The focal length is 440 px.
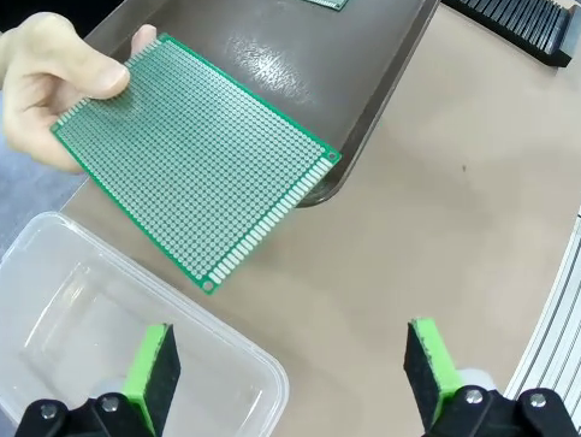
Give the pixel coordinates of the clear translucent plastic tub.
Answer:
(52, 318)

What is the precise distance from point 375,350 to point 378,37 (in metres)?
0.333

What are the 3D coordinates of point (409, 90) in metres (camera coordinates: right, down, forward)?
(0.175, -0.185, 0.600)

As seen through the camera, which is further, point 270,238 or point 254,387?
point 270,238

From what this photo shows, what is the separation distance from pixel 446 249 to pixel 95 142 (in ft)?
1.382

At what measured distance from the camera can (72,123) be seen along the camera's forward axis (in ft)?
0.789

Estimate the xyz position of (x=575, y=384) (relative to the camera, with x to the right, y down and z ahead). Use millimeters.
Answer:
(462, 277, 564)

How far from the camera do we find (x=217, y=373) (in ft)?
1.494

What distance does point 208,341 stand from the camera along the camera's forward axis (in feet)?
1.536

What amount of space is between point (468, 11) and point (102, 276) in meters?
0.712

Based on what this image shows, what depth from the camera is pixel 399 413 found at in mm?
440

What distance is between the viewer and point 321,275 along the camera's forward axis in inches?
19.67

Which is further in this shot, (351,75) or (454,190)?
(454,190)

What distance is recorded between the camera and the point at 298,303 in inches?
19.14

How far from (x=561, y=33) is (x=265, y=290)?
0.680 meters

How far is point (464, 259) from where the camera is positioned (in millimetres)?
507

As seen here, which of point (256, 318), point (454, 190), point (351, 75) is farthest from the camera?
point (454, 190)

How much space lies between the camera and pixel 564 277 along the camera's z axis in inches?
24.90
